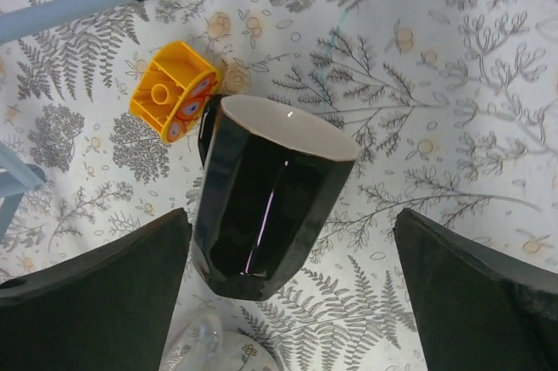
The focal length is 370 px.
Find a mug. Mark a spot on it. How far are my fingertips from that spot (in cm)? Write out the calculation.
Where the fingertips would meet: pixel (291, 217), depth ≈ 14.9 cm
Mug: pixel (278, 157), depth ≈ 17.3 cm
Forward = object depth - fingertip depth = 17.3 - 14.9 = 2.4 cm
Right of the fingertips ≈ -0.6 cm
Down from the fingertips ≈ -2.5 cm
Straight-line distance = √(forward² + right² + down²) = √(2.4² + (-0.6)² + (-2.5)²) = 3.5 cm
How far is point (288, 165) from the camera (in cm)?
17.5
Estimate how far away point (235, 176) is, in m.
0.182
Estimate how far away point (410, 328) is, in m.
0.259
